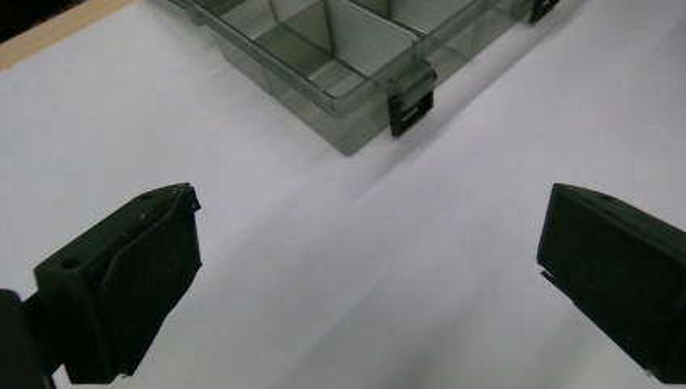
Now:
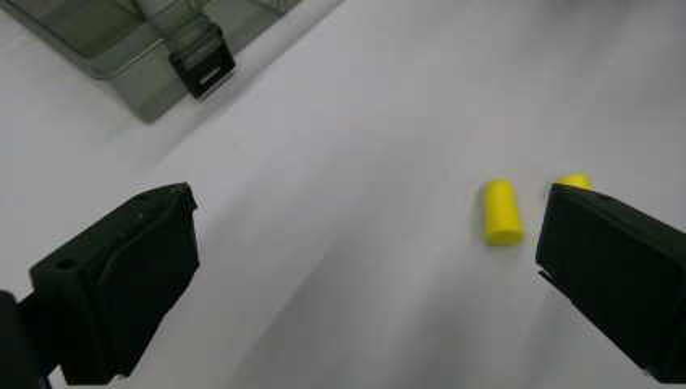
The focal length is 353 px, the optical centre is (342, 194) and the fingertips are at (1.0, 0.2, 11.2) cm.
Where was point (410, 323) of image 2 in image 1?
out of view
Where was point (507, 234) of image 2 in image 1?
out of view
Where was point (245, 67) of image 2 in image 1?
[438, 108]
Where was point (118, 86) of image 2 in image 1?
[344, 123]
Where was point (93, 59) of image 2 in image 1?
[338, 99]
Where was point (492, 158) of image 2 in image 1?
out of view
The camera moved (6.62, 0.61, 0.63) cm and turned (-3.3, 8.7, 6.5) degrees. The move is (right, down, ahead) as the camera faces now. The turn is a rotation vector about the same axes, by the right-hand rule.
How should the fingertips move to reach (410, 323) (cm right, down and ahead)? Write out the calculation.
Match in image 1: out of view, so can't triangulate
Estimated depth ≈ 12.0 cm
Right of the camera = (x − centre x) × depth / focal length = (410 − 342) × 12.0 / 353 = 2.3 cm
Down from the camera = (y − centre y) × depth / focal length = (323 − 194) × 12.0 / 353 = 4.4 cm
From the fingertips = (right, down, depth) − fingertips = (2.3, 4.4, 12.0) − (1.0, 0.2, 11.2) = (1.3, 4.2, 0.8) cm
Would closing now pinch that exact spot? no
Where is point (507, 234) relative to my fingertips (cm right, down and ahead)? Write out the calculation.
Match in image 1: out of view, so can't triangulate
Estimated depth ≈ 12.3 cm
Right of the camera = (x − centre x) × depth / focal length = (507 − 342) × 12.3 / 353 = 5.7 cm
Down from the camera = (y − centre y) × depth / focal length = (234 − 194) × 12.3 / 353 = 1.4 cm
From the fingertips = (right, down, depth) − fingertips = (5.7, 1.4, 12.3) − (1.0, 0.2, 11.2) = (4.7, 1.2, 1.1) cm
Would closing now pinch that exact spot? maybe
